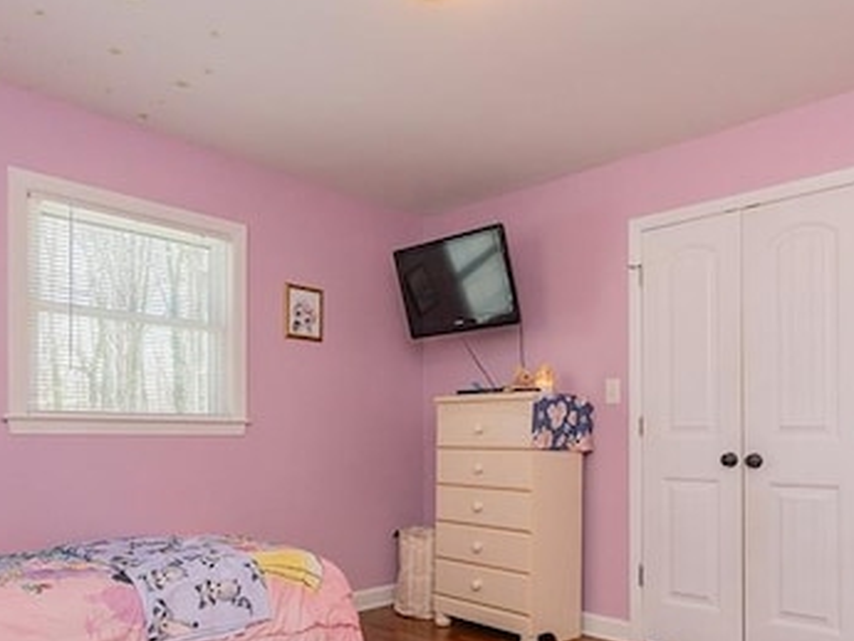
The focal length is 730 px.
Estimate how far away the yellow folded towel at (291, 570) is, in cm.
275.6
